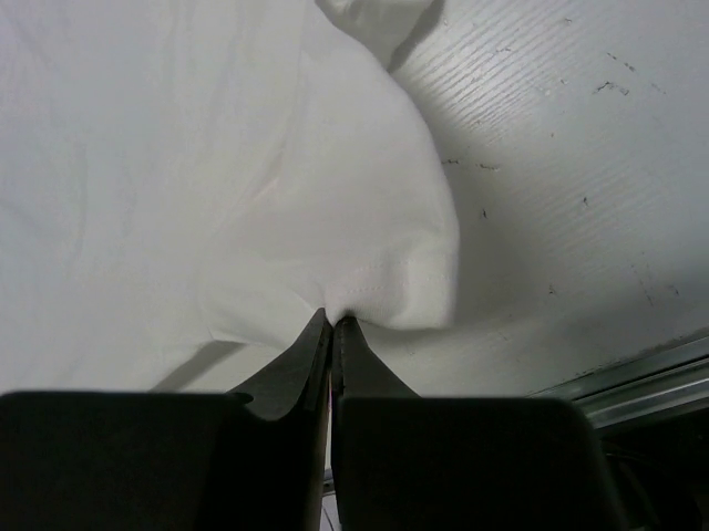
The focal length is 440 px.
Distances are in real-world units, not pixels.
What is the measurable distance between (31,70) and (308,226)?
300 millimetres

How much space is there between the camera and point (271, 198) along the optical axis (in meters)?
0.289

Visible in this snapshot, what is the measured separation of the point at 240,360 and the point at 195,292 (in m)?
0.064

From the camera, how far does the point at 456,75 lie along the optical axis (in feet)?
0.759

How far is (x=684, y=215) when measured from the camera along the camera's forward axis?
0.203m

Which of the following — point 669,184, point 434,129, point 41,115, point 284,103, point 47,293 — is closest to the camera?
point 669,184

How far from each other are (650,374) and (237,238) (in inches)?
10.40

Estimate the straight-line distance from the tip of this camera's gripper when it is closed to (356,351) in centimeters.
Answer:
4.6

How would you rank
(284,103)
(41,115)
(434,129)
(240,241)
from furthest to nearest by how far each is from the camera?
(41,115) > (240,241) > (284,103) > (434,129)

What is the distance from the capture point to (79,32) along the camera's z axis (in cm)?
33.4

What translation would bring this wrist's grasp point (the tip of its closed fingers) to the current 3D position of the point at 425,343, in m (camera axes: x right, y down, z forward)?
(0.051, 0.028, 0.122)

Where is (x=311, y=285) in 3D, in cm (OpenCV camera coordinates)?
(-2.7, 0.9, 27.4)

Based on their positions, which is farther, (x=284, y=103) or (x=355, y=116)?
(x=284, y=103)

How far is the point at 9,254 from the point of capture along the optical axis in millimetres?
431

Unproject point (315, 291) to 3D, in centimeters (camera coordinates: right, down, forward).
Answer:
(-2.5, 1.2, 27.4)

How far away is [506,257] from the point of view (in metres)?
0.241

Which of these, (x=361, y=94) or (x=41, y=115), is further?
(x=41, y=115)

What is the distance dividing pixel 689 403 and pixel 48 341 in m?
0.530

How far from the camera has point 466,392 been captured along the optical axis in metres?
0.267

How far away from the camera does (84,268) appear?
388mm

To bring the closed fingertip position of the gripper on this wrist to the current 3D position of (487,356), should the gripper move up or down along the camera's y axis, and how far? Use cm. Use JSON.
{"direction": "down", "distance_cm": 3.4}

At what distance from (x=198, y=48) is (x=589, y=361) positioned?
1.031ft

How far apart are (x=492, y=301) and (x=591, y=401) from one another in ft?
0.247

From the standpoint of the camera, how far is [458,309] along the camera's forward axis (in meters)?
0.258

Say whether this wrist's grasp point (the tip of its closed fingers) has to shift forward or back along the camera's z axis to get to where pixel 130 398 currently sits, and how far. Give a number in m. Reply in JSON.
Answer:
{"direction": "back", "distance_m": 0.116}

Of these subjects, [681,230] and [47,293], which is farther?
[47,293]

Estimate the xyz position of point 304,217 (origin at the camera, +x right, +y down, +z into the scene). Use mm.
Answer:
(-32, -34, 270)
